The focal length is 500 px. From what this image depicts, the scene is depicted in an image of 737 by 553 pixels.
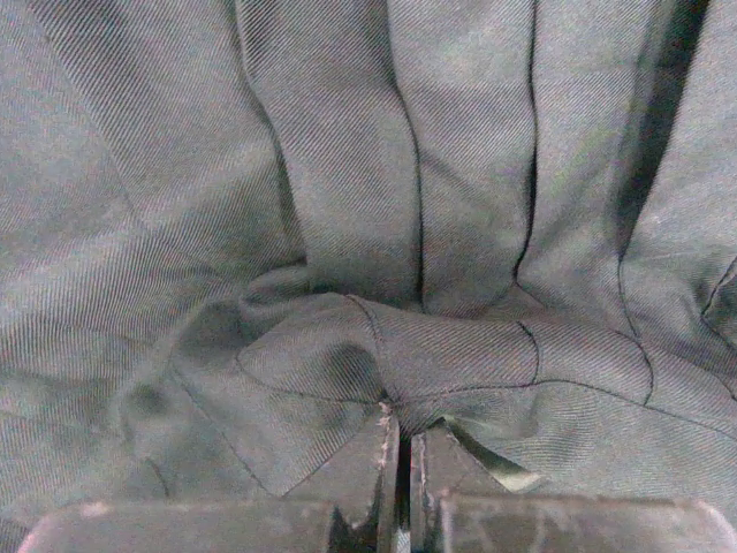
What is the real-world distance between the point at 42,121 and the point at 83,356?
74 millimetres

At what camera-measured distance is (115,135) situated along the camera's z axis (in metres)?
0.15

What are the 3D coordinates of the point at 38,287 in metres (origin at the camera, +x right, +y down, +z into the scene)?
(-0.103, 0.003, 0.163)

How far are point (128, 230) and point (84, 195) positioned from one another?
0.02 metres

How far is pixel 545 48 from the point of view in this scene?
151 mm

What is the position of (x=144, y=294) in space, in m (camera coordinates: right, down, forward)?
(-0.073, 0.006, 0.170)

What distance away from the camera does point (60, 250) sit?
164 millimetres

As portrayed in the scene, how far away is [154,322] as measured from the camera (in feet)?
0.57

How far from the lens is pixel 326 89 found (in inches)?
6.11

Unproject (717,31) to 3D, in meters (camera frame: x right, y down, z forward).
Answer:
(0.105, -0.073, 0.139)

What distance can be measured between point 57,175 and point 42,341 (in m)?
0.05

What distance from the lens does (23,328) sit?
0.543 ft

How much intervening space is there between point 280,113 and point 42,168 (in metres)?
0.07

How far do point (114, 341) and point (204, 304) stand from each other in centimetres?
3.2

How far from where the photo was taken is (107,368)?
0.573 feet

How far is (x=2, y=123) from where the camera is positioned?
5.88 inches

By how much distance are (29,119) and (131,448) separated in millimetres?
110

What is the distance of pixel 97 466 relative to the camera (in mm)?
178
